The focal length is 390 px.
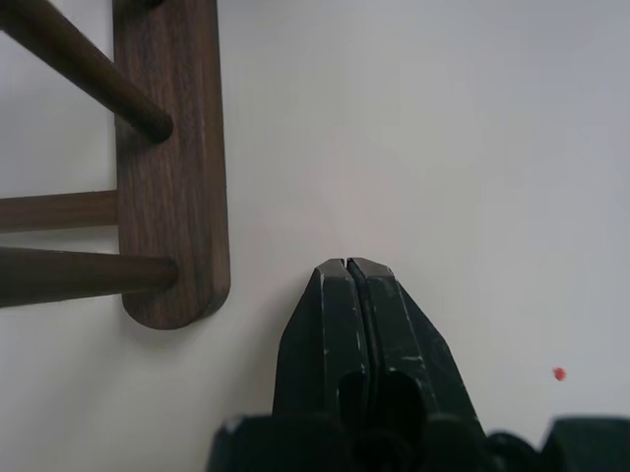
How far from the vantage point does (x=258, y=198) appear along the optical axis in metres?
0.114

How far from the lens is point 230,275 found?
4.39 inches

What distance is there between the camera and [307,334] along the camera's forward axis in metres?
0.068

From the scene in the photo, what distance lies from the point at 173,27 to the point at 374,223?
82 millimetres

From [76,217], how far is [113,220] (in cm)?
1.1

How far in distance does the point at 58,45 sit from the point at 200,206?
49 millimetres

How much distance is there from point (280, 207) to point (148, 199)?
37mm

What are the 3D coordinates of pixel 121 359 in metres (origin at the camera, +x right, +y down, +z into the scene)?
(-0.055, 0.034, 0.110)

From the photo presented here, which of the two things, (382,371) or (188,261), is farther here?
(188,261)

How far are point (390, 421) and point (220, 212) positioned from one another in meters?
0.072

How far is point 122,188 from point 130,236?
0.046 ft

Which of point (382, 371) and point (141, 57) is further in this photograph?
point (141, 57)

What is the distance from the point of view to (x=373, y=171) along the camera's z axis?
0.368ft

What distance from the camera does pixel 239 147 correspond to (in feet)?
0.381

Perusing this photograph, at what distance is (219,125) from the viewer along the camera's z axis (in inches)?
4.55

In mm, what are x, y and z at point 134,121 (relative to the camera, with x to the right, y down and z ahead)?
(-46, -30, 97)

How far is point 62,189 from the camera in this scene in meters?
0.120

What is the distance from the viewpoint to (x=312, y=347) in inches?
2.55

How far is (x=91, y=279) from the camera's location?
71 millimetres

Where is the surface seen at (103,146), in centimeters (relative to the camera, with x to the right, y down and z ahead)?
(-6.7, -3.0, 12.2)
